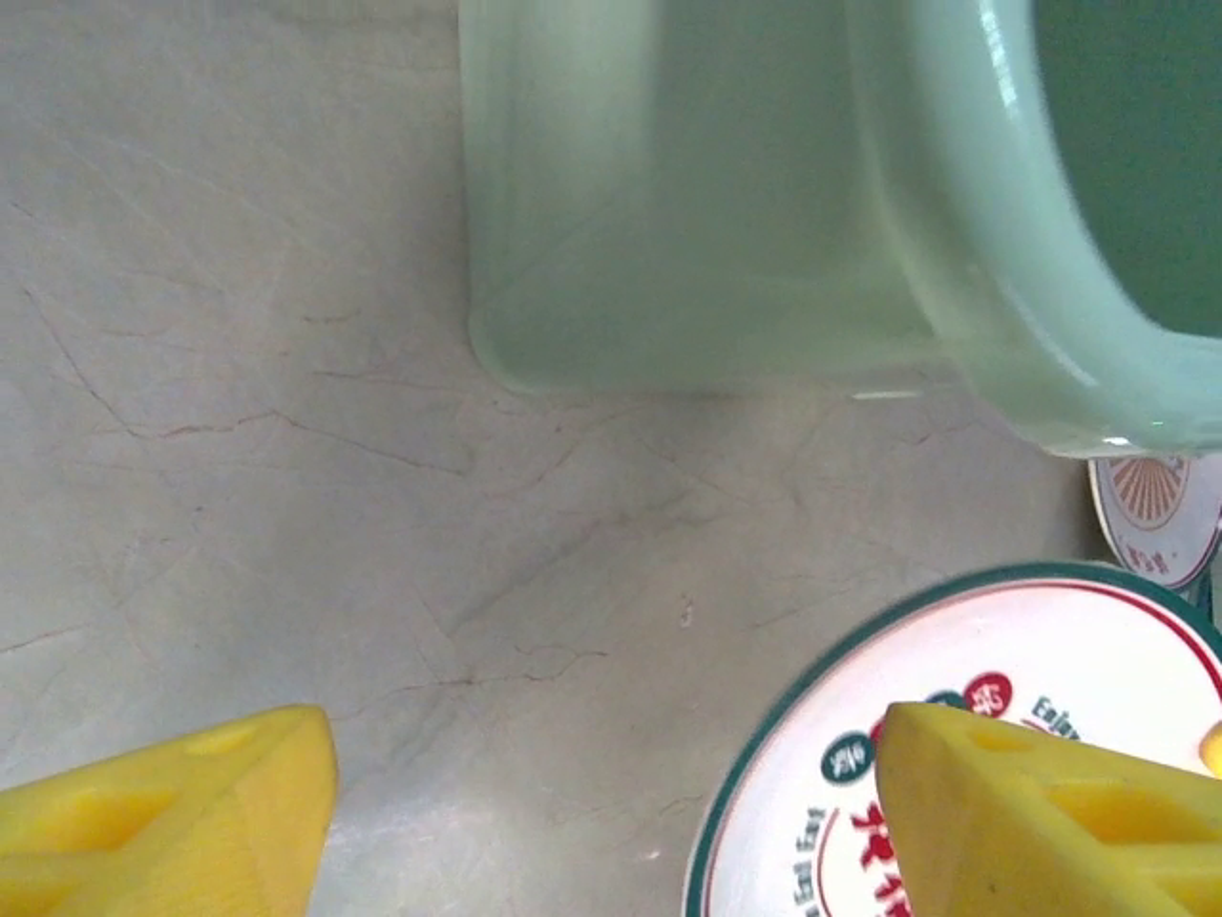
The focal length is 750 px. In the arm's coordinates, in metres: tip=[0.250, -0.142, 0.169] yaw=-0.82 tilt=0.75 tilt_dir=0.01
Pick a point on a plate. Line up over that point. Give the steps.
Plate: at (1075, 650)
Spot straight below the gripper: (329, 616)
Gap right in the image ≈ 0.174 m
Gap up in the image ≈ -0.010 m
Image right, in the arm's axes = (cos(yaw), sin(yaw)) = (cos(-0.82), sin(-0.82)) = (0.682, -0.731)
Image up, in the arm's axes = (-sin(yaw), cos(yaw)) = (0.731, 0.682)
Move = gap right × image right + gap up × image up = 0.174 × (0.682, -0.731) + (-0.010) × (0.731, 0.682) = (0.111, -0.134) m
New position = tip + move = (0.250, -0.142) + (0.111, -0.134) = (0.361, -0.276) m
Distance to move = √(0.111² + (-0.134)²) = 0.174 m
Lined up before moving (within 0.02 m)? 0.174 ≥ 0.02, so no
